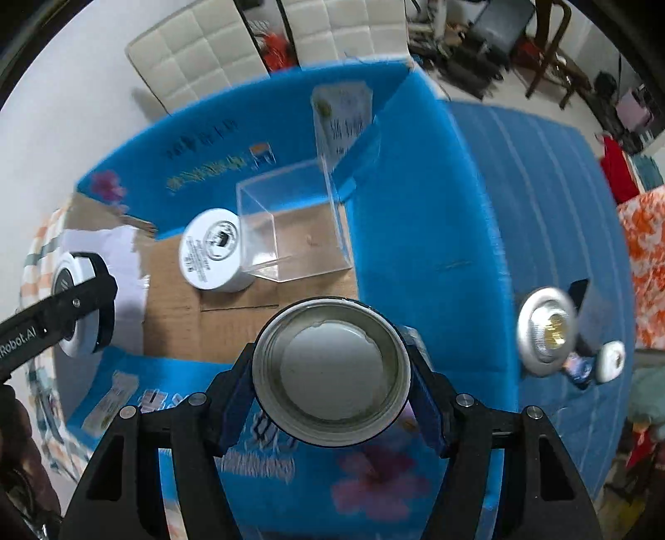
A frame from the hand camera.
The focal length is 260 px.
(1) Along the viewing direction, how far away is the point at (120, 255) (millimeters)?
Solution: 205 mm
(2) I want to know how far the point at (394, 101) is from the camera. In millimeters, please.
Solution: 127 mm
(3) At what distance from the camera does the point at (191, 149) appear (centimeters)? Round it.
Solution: 16 cm
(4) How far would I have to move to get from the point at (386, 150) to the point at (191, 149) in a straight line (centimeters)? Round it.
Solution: 14 cm
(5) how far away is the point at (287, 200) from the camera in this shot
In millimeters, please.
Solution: 197 mm
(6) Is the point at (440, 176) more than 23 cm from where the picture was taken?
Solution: no
